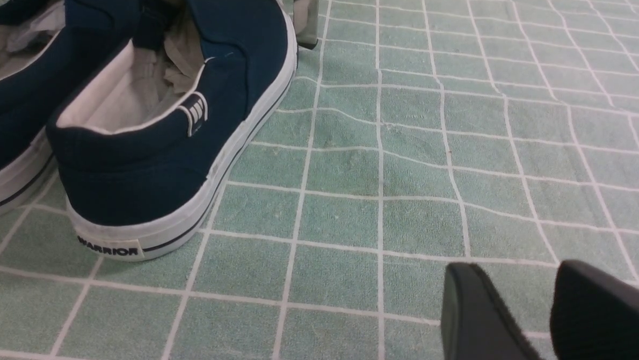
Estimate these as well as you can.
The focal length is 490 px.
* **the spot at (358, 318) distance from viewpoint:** 24 cm
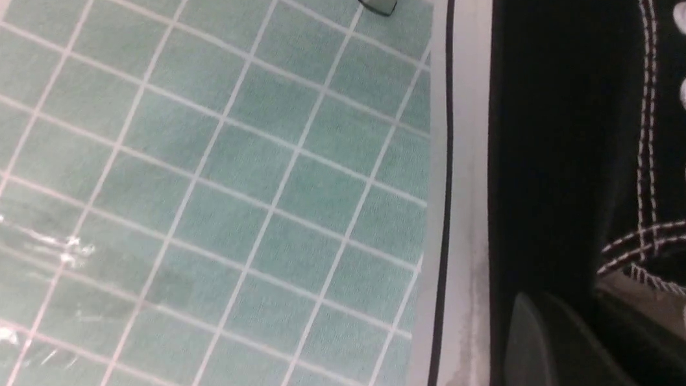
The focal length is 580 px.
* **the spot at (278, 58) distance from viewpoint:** 35 cm
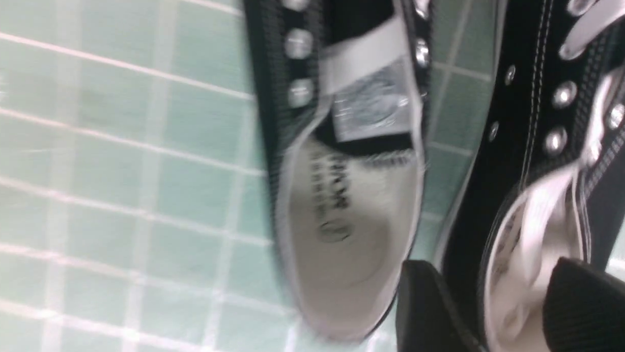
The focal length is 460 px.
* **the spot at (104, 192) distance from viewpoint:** 26 cm
